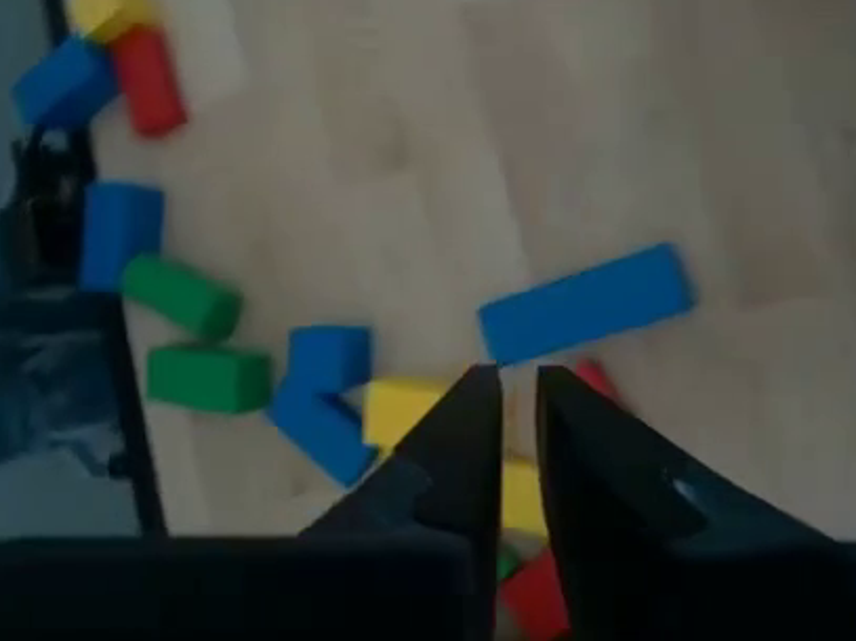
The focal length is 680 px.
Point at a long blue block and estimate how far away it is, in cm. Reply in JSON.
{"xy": [585, 301], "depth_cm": 29.6}
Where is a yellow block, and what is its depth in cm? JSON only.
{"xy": [402, 406], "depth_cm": 31.3}
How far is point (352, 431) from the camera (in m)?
0.331
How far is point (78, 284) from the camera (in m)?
0.388
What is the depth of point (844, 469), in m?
0.274
